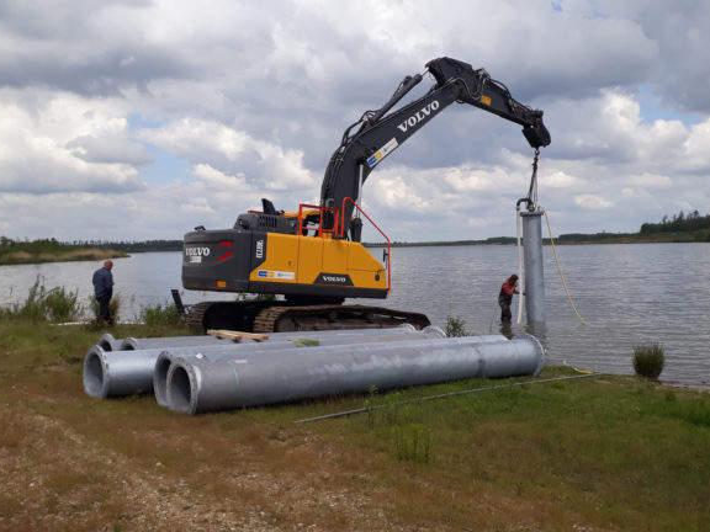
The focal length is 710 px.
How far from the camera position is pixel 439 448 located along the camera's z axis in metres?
7.50

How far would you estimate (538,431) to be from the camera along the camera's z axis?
8.36 m

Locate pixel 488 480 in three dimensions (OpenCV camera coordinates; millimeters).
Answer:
(1234, 1983, 6560)

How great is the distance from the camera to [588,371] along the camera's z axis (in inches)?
581

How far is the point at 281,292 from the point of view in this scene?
1490 cm

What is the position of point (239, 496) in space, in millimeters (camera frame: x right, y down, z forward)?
(-951, 1907, 5895)

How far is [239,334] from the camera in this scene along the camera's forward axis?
11876mm

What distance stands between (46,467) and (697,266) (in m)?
64.7

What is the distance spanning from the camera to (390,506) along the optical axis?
5.68 m

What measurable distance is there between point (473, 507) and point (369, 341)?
6622mm

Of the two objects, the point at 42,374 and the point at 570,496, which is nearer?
the point at 570,496

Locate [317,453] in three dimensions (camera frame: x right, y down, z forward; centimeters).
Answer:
(-39, 193, 732)

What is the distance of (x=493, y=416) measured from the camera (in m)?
9.14

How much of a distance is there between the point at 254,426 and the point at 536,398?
4202 millimetres

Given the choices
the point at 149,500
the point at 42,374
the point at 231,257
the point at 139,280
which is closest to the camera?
the point at 149,500

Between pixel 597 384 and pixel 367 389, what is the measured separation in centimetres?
434

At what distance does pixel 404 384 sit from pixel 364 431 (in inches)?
103

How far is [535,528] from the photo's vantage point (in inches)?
210

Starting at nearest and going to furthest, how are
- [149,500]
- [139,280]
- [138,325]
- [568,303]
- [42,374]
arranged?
[149,500]
[42,374]
[138,325]
[568,303]
[139,280]

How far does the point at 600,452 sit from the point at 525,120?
46.4 feet

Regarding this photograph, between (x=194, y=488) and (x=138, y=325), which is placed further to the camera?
(x=138, y=325)

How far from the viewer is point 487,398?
1022 centimetres

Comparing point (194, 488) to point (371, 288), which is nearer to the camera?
point (194, 488)
